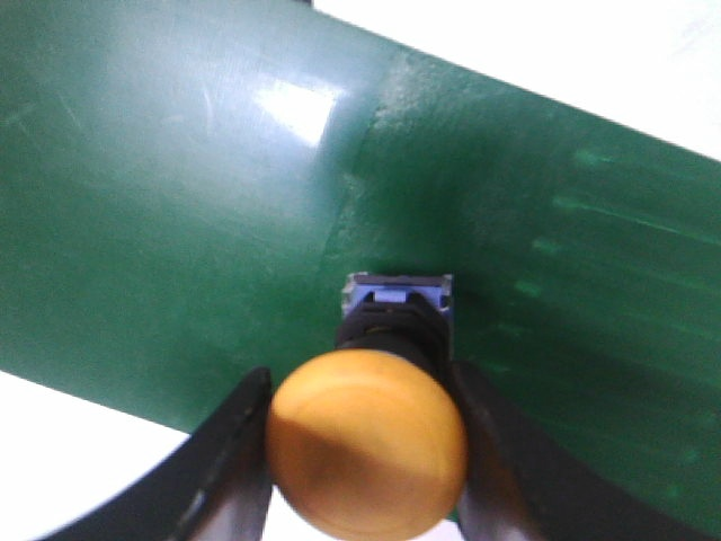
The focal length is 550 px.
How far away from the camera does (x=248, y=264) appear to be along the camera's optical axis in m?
0.185

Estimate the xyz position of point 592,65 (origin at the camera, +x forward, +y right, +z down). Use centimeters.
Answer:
(23.6, 9.9, -8.1)

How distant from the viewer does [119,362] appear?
0.634 ft

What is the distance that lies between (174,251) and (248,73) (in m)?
0.063

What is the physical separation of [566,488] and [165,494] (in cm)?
5.1

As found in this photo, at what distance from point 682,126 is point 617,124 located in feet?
0.296

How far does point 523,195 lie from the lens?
17.7cm

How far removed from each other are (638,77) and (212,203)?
0.184 metres

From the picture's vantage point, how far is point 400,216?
0.589ft

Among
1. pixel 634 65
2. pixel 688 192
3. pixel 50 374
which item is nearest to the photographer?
pixel 688 192

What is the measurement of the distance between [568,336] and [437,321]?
0.074m

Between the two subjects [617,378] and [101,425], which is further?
[101,425]

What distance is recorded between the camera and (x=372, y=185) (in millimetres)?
178

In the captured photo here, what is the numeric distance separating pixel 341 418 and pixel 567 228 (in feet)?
0.382

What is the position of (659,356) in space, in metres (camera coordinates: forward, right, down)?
(0.185, 0.100, 0.033)

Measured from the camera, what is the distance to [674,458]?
0.191 metres

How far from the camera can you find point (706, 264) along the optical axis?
0.586 feet

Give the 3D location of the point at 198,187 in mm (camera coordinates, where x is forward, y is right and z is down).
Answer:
(181, -51, -23)

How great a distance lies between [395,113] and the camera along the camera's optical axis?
0.569 feet

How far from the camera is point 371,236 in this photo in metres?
0.181

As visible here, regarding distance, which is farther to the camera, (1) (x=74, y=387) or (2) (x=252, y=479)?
(1) (x=74, y=387)

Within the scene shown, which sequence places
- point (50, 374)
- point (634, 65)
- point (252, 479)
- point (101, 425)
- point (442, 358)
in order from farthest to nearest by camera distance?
point (101, 425), point (634, 65), point (50, 374), point (442, 358), point (252, 479)

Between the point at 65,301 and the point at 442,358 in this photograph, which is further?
the point at 65,301
